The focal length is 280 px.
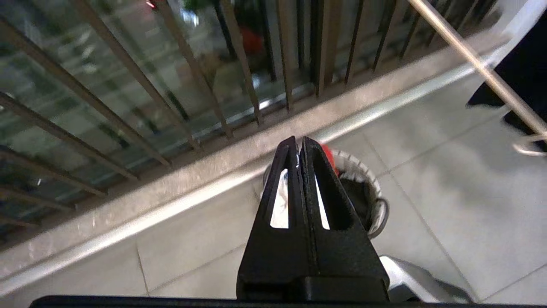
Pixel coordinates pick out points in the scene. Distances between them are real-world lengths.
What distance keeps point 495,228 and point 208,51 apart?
52.87 inches

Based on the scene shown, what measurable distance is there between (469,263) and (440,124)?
25.77 inches

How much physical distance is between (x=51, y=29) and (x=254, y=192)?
96.5 cm

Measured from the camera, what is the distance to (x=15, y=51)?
20.78 inches

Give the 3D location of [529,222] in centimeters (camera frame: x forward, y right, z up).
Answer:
(117.1, 109.2, -28.0)

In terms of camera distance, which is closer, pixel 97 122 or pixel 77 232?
pixel 97 122

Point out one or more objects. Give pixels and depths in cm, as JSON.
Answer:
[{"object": "basket", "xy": [363, 188], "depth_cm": 101.2}]

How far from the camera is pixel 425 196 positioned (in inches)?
49.70

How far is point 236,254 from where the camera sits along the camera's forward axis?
1.23 meters

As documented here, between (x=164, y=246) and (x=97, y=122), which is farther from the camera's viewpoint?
(x=164, y=246)

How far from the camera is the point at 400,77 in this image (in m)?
1.18

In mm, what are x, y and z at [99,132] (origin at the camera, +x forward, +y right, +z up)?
(788, -500, 70)

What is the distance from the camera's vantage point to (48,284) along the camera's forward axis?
1243mm

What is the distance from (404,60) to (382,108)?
0.22 meters

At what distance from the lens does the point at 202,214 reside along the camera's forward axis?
1.31m

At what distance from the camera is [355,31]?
2.803 feet

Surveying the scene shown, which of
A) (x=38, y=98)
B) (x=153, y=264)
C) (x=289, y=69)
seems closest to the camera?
(x=38, y=98)

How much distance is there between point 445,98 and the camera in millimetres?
1433
